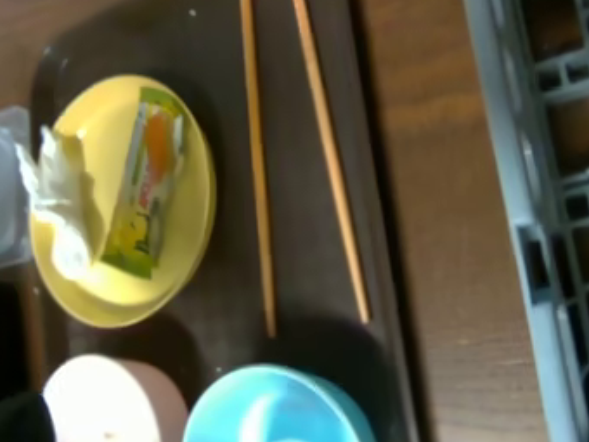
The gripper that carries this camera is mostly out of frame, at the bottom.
Horizontally speaking, is the light blue bowl @ column 271, row 404 right of the tool tip? Reply YES or NO.
NO

Horizontally speaking, is the yellow plate @ column 113, row 297 right of the tool tip? Reply YES or NO.
NO

What distance along the pointing axis separates the jaws from the light blue bowl @ column 271, row 404? A rough figure will do. Reply in plain English.
To be level with the light blue bowl @ column 271, row 404, the gripper must still advance 8 in.

What is the depth gap between the gripper fingertips and the yellow plate @ column 113, row 297, along the approach direction only? A rough figure will do. Reply in plain English.
The fingertips would come level with the yellow plate @ column 113, row 297 after a forward move of 12 in.

